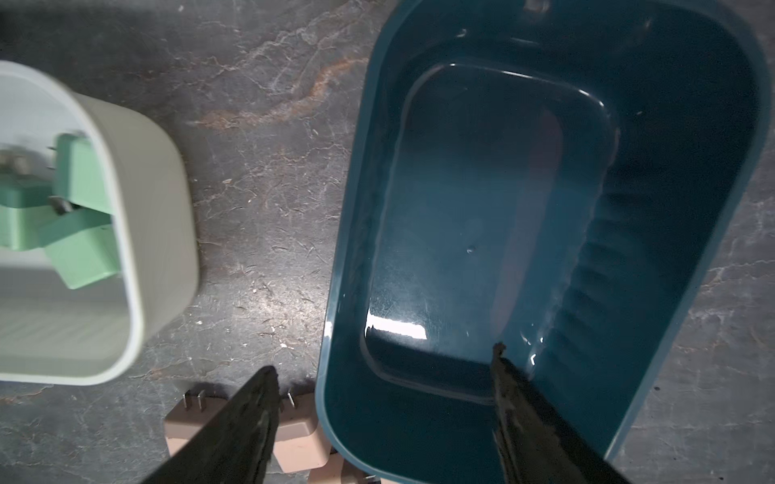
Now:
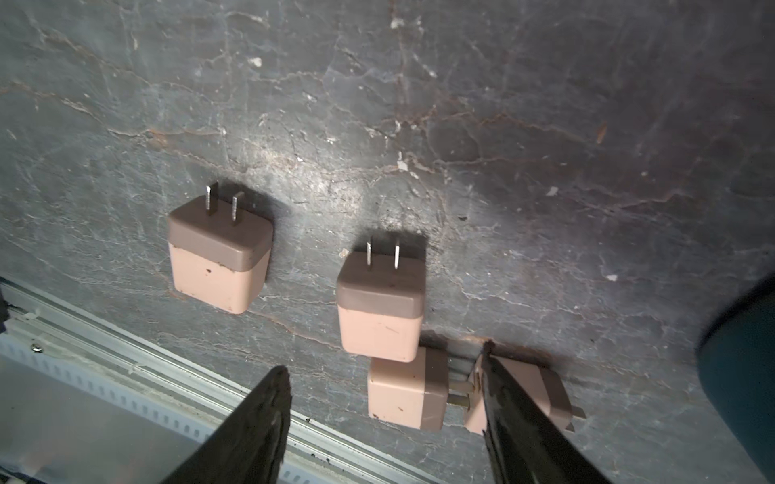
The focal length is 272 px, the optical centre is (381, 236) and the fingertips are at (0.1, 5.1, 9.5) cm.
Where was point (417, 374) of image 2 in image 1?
[335, 473]
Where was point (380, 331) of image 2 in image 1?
[295, 450]
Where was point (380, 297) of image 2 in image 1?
[286, 428]
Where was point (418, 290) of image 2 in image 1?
[307, 416]
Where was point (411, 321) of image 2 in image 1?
[309, 437]
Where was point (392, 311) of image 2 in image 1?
[296, 434]
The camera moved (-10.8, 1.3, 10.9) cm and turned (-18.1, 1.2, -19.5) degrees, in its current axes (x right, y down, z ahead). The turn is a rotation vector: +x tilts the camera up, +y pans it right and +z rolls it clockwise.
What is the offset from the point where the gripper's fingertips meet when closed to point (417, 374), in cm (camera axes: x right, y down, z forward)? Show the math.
In image 1: (335, 473)
Lens distortion: small
With the camera's turn undone = (335, 473) rotated by (18.1, -1.2, 19.5) degrees = (287, 330)
Shift in x = 287 − 417 = -130 px
Pixels from centre = 287 − 381 = -94 px
Depth = (focal length × move right − pixels from centre × move ahead) ÷ shift = (272 × (-10.8) − (-94) × 10.9) ÷ (-130) = (-2937.6 − (-1024.6)) ÷ (-130) = -1913 ÷ (-130) = 14.7 cm
Right of the camera ≈ 1.9 cm
Down from the camera ≈ 7.0 cm
Offset = (right, down, depth) − fingertips = (1.9, 7.0, 14.7) − (0.1, 5.1, 9.5) = (1.8, 1.9, 5.2) cm
If I closed now, would that point be between the fingertips? no
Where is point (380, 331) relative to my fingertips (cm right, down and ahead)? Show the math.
In image 1: (295, 450)
Lens distortion: small
With the camera's turn undone = (295, 450) rotated by (18.1, -1.2, 19.5) degrees = (258, 304)
Shift in x = 258 − 380 = -122 px
Pixels from centre = 258 − 381 = -123 px
Depth = (focal length × move right − pixels from centre × move ahead) ÷ shift = (272 × (-10.8) − (-123) × 10.9) ÷ (-122) = (-2937.6 − (-1340.7)) ÷ (-122) = -1596.9 ÷ (-122) = 13.1 cm
Right of the camera ≈ -0.1 cm
Down from the camera ≈ 4.3 cm
Offset = (right, down, depth) − fingertips = (-0.1, 4.3, 13.1) − (0.1, 5.1, 9.5) = (-0.2, -0.8, 3.6) cm
If I closed now, would that point be between the fingertips? no
